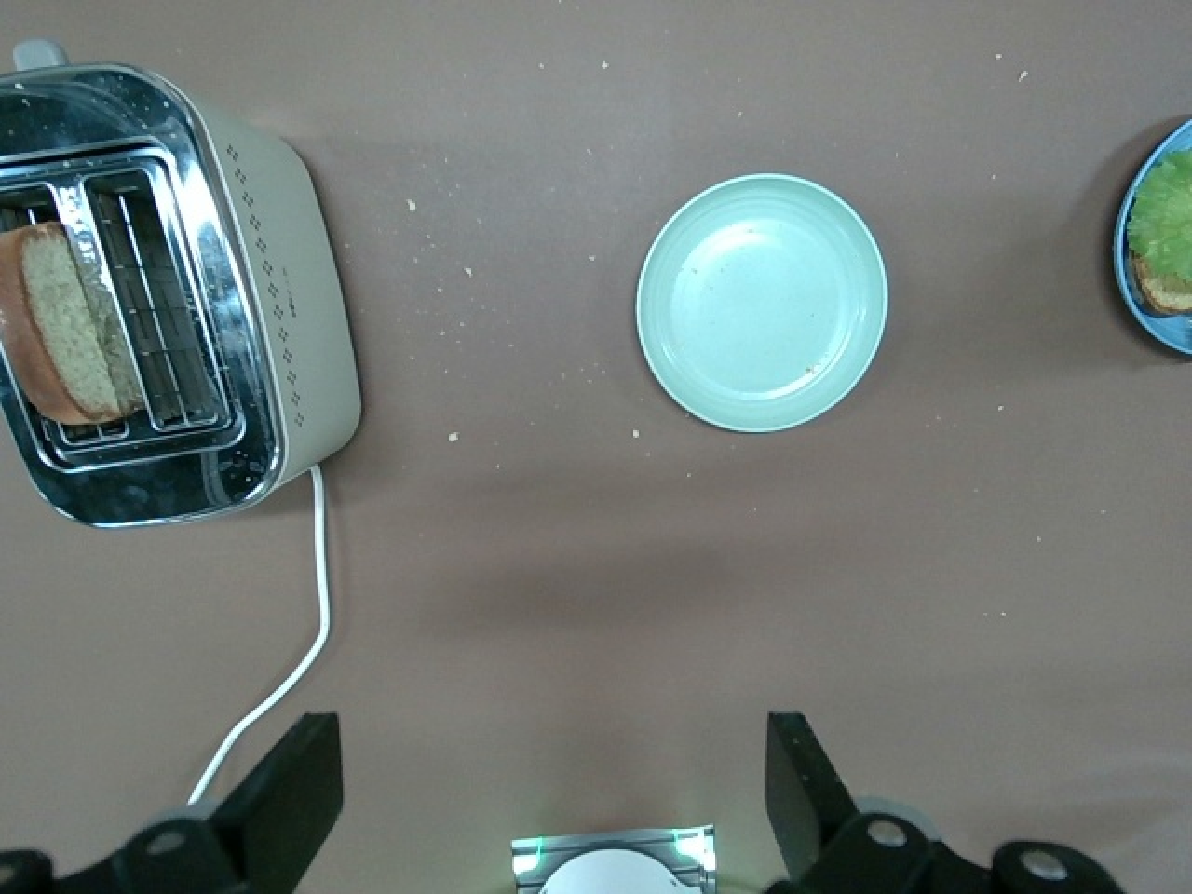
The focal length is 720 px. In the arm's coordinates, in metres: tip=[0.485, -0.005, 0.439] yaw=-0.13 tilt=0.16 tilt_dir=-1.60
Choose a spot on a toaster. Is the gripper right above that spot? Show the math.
Toaster: pixel (280, 315)
Going straight down, the gripper lands at: (579, 400)
Offset right in the image ≈ -0.176 m
Offset up in the image ≈ 0.081 m
Image right, in the arm's axes = (cos(yaw), sin(yaw)) = (cos(-0.13), sin(-0.13)) = (0.992, -0.130)
Image up, in the arm's axes = (-sin(yaw), cos(yaw)) = (0.130, 0.992)
Move = offset right * image right + offset up * image up = -0.176 * (0.992, -0.130) + 0.081 * (0.130, 0.992) = (-0.164, 0.103) m
Goal = tip + move = (0.485, -0.005) + (-0.164, 0.103) = (0.321, 0.098) m
Length of the move = sqrt((-0.164)^2 + 0.103^2) = 0.194 m
Lined up (within 0.02 m)? 0.194 >= 0.02, so no
